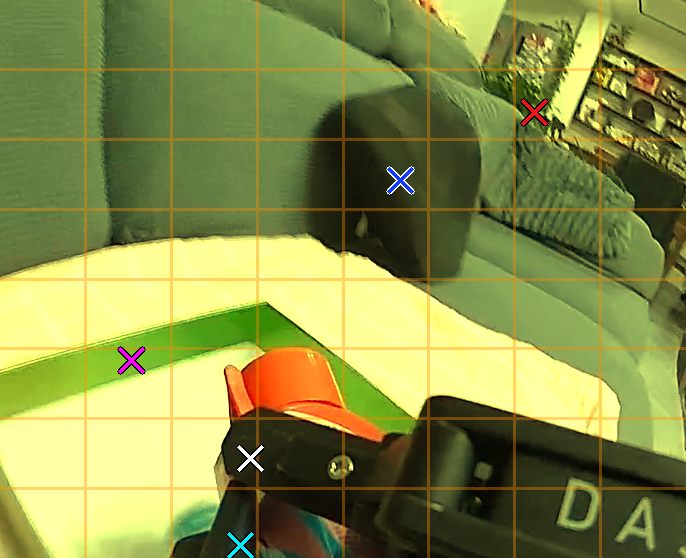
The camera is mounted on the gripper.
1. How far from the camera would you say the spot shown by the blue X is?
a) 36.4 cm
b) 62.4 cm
b) 62.4 cm
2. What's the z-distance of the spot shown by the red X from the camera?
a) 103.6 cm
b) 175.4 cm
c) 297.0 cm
b) 175.4 cm
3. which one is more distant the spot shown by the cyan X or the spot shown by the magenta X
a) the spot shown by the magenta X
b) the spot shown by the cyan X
a) the spot shown by the magenta X
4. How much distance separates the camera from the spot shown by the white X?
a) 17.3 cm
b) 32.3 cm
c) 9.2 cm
c) 9.2 cm
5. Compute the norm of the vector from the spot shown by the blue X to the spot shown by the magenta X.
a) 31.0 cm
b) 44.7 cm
b) 44.7 cm
